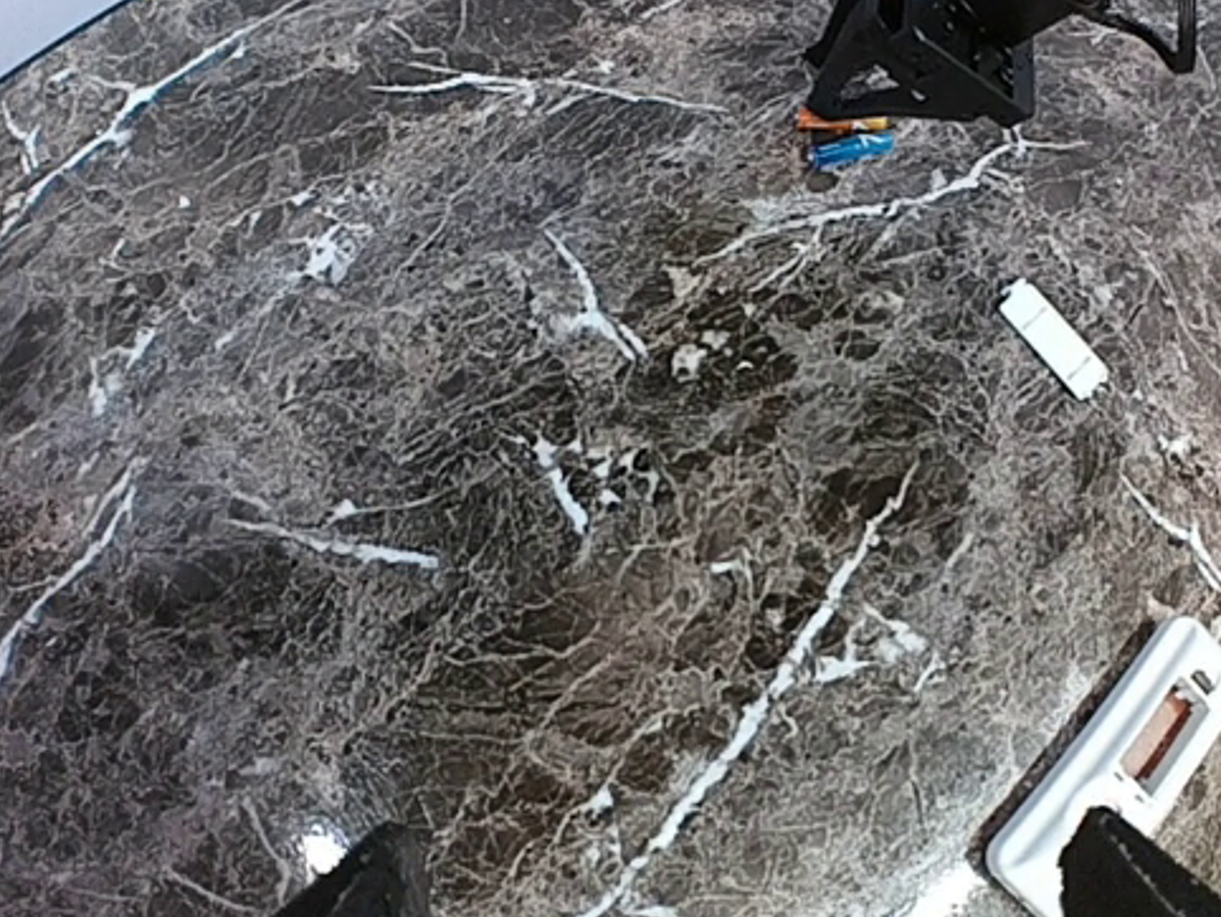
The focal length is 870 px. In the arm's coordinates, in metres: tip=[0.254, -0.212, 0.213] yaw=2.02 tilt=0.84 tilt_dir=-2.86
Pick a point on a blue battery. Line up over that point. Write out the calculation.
Blue battery: pixel (854, 148)
Where the gripper would land: (645, 806)
Gap right in the picture ~ 0.089 m
Gap up in the picture ~ 0.278 m
Picture right, in the arm's axes = (cos(yaw), sin(yaw)) = (cos(2.02), sin(2.02)) = (-0.434, 0.901)
Picture up, in the arm's axes = (-sin(yaw), cos(yaw)) = (-0.901, -0.434)
Move = gap right * picture right + gap up * picture up = 0.089 * (-0.434, 0.901) + 0.278 * (-0.901, -0.434) = (-0.289, -0.040) m
Target = tip + move = (0.254, -0.212) + (-0.289, -0.040) = (-0.035, -0.252) m
Length of the move = sqrt((-0.289)**2 + (-0.040)**2) = 0.292 m
Lined up before moving (within 0.02 m)? 0.292 >= 0.02, so no
